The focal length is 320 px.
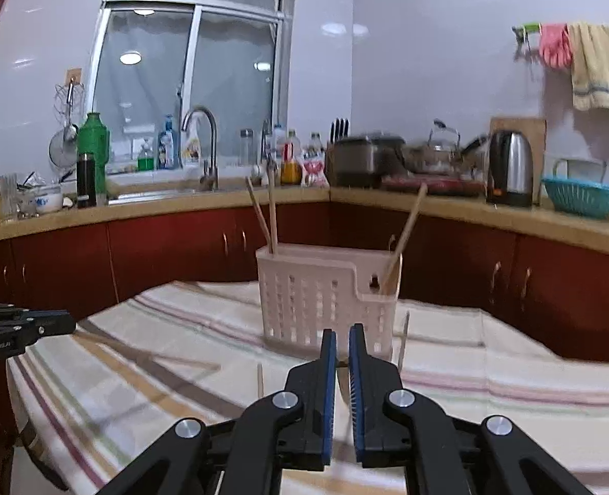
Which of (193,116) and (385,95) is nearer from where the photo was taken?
(193,116)

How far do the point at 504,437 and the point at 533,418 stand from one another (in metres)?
0.319

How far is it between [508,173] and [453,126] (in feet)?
2.135

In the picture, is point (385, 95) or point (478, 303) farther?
point (385, 95)

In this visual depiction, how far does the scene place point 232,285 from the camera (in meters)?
0.713

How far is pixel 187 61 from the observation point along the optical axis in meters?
1.349

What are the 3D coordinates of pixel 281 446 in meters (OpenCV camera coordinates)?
(-0.007, 0.049, 0.067)

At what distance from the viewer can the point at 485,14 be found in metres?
0.947

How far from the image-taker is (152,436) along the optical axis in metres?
0.260

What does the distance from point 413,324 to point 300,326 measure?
23.4cm

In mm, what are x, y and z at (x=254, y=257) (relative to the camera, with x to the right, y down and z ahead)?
(-167, 33, 1039)

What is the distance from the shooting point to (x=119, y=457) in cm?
22.2

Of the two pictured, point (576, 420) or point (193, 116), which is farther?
point (193, 116)

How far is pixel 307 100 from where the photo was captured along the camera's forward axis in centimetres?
165.9

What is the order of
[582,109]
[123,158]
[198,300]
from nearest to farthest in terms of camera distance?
1. [198,300]
2. [582,109]
3. [123,158]

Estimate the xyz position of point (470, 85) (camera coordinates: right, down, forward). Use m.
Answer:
(0.716, -0.738, 1.123)

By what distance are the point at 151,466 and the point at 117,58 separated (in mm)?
1869

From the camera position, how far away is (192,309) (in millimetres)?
574

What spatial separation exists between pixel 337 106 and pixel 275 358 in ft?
5.587

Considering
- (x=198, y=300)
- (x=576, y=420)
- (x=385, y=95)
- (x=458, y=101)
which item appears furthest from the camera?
(x=385, y=95)

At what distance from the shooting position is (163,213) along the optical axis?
33.57 inches

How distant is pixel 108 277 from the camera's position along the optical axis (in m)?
0.791

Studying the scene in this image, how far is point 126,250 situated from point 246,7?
1.534 metres
